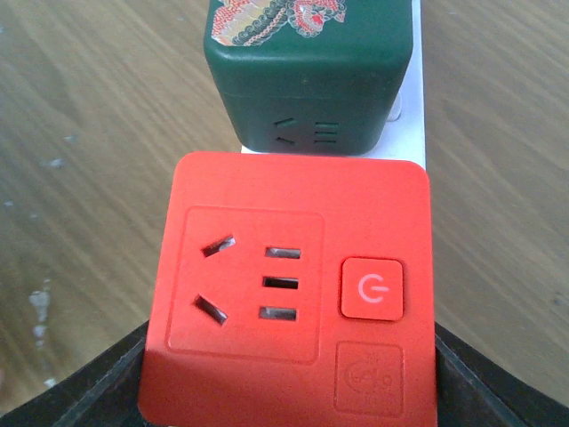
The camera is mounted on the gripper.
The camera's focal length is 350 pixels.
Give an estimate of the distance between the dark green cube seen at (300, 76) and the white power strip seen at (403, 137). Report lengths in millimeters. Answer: About 65mm
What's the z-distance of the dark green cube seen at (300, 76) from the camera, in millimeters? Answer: About 90mm
